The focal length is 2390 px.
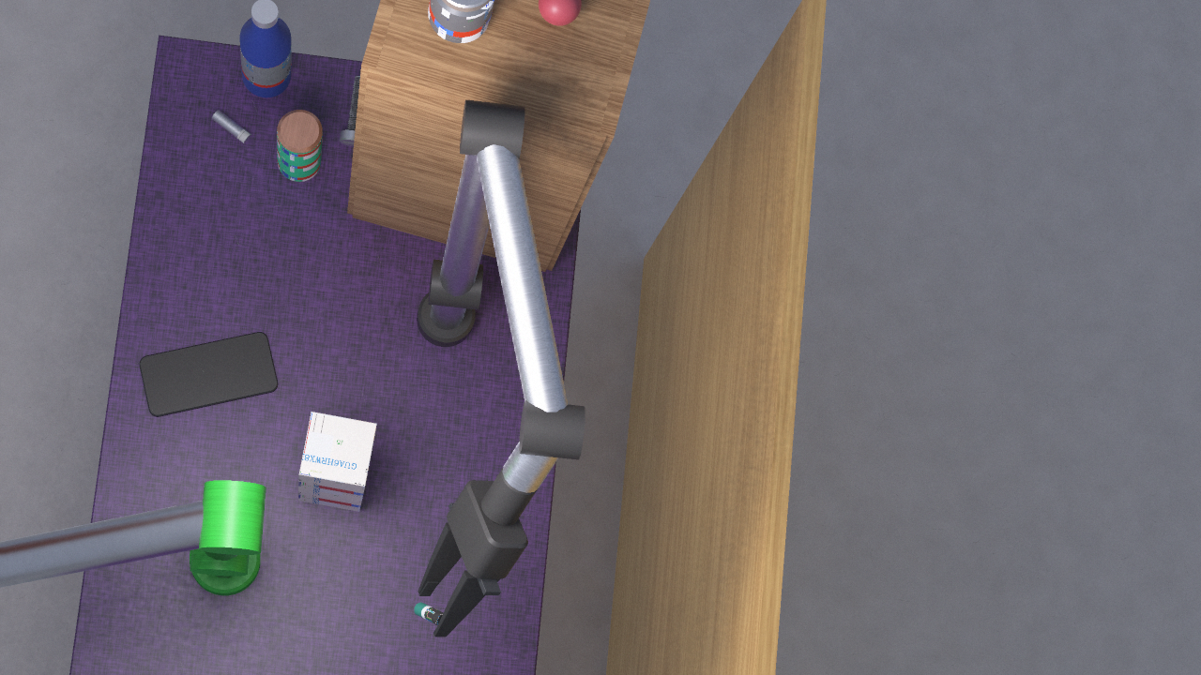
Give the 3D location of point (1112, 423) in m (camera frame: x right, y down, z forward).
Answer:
(0.828, 0.139, 3.864)

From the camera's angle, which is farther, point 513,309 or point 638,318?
point 638,318

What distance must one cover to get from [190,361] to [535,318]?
711mm

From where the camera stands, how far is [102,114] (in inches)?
147.87

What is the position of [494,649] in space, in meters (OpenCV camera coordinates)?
(-0.126, 0.370, 2.832)

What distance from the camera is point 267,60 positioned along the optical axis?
2798 mm

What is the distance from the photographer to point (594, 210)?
12.554 feet

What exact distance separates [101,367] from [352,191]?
1004 millimetres

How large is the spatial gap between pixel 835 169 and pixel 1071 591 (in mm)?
777

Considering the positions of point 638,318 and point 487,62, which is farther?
point 638,318

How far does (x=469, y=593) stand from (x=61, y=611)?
1382 millimetres

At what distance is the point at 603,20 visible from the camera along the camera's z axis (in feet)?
7.88

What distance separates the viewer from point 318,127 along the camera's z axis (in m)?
2.80

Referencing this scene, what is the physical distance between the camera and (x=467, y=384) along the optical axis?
289.3cm

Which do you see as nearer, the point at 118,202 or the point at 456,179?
the point at 456,179

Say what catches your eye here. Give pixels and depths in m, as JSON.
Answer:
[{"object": "battery", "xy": [231, 126], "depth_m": 2.907}, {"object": "bottle", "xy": [266, 51], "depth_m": 2.783}]

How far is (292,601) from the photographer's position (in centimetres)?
281.3

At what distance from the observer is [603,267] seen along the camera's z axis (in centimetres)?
380.9
